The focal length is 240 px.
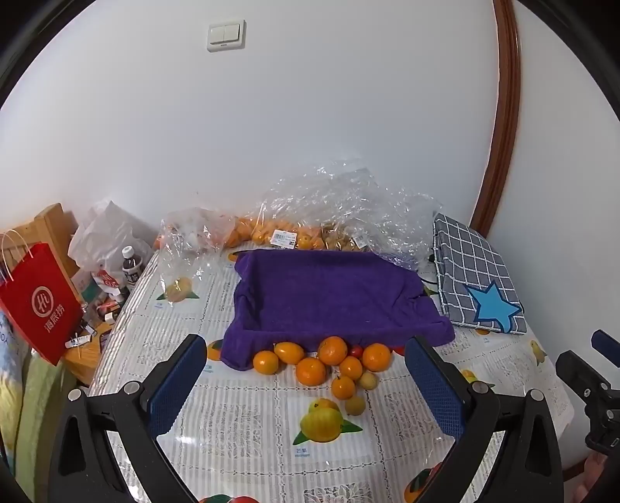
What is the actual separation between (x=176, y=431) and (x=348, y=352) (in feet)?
0.87

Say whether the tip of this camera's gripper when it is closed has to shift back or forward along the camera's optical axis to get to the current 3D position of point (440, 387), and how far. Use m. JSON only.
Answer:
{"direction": "back", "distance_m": 0.058}

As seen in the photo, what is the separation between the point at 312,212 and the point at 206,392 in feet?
1.47

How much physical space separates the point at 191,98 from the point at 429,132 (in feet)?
2.04

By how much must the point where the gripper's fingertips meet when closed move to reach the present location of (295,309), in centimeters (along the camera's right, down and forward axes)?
(-1.9, 3.5, 27.3)

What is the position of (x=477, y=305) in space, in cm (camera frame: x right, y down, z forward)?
(36.3, 7.7, 40.7)

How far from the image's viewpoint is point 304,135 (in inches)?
20.13

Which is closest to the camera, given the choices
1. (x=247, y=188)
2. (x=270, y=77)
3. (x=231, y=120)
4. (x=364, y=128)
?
(x=270, y=77)

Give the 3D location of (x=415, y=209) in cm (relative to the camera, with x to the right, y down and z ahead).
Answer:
(24.5, -13.4, 48.7)

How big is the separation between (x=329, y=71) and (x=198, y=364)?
608 millimetres

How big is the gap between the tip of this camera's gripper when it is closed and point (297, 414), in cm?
20.0

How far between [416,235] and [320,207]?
235 millimetres

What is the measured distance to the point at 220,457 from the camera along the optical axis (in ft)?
0.66

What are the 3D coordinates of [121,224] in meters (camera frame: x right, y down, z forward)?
(-0.468, -0.112, 0.464)

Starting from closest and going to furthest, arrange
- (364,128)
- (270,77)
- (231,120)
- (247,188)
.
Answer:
(270,77) < (231,120) < (364,128) < (247,188)

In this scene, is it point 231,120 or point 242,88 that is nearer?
point 242,88

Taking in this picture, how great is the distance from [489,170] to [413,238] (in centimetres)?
43.2

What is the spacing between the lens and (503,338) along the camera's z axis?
357 millimetres

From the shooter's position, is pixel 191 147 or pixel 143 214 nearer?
pixel 191 147

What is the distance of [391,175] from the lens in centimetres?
58.7

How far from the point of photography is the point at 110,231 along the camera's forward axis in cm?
43.8

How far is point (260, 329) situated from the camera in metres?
0.36

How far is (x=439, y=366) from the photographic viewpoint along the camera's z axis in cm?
7.9

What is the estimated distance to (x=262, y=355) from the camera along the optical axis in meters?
0.30

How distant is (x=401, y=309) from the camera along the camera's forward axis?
41.2 cm

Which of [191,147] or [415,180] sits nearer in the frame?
[191,147]

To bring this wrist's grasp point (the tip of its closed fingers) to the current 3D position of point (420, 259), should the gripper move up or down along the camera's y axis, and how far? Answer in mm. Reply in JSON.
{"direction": "up", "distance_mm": 56}
